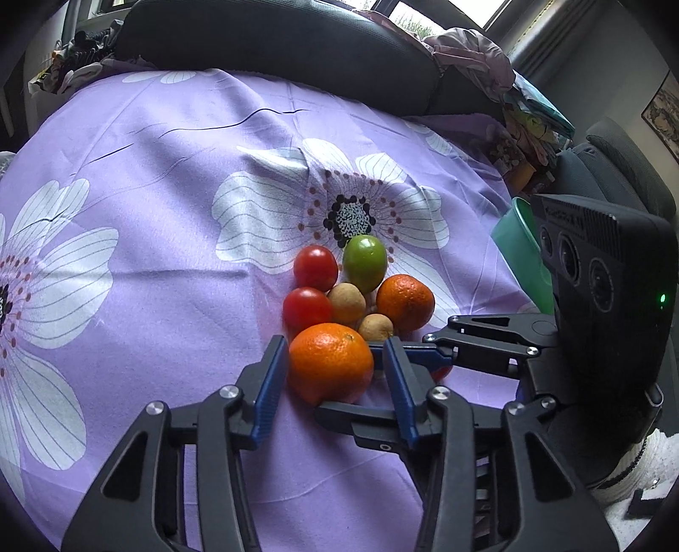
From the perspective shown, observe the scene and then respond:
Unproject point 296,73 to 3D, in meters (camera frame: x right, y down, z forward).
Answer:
(-0.090, -0.408, 0.397)

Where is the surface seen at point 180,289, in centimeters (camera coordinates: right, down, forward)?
(-8.3, 0.6, 11.6)

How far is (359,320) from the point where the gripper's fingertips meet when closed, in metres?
0.041

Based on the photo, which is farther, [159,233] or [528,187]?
[528,187]

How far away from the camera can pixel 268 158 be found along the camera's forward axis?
0.188m

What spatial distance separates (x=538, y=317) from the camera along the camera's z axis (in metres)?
0.132

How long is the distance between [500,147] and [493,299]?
1.963 ft

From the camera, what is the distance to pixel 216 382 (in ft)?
0.326

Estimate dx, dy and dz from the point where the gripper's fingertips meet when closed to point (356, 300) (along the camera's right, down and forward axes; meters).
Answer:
(0.010, -0.020, 0.033)

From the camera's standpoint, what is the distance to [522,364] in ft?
0.356

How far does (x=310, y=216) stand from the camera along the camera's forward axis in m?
0.194

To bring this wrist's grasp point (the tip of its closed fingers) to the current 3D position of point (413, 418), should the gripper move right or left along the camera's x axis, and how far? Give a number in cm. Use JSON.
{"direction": "right", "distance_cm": 2.3}

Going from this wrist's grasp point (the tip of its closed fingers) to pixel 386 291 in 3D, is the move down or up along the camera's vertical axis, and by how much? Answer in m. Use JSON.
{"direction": "up", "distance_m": 0.026}

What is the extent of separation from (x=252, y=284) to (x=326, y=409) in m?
0.072

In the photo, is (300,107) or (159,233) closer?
(159,233)

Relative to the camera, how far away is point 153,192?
15.0 centimetres

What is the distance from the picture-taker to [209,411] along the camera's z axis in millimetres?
65

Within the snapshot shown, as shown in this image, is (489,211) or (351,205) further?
(489,211)

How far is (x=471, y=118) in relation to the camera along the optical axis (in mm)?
531

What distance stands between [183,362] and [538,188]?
39.34 inches

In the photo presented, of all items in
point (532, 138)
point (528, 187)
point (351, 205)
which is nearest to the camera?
point (351, 205)

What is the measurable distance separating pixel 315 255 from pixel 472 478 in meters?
0.143

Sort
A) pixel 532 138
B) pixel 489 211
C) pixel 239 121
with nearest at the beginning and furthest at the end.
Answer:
pixel 239 121 → pixel 489 211 → pixel 532 138

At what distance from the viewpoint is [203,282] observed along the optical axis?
0.121 m

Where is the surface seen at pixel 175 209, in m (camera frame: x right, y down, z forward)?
(-0.114, -0.047, 0.148)

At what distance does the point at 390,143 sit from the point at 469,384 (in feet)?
1.177

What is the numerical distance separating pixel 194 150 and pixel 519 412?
257mm
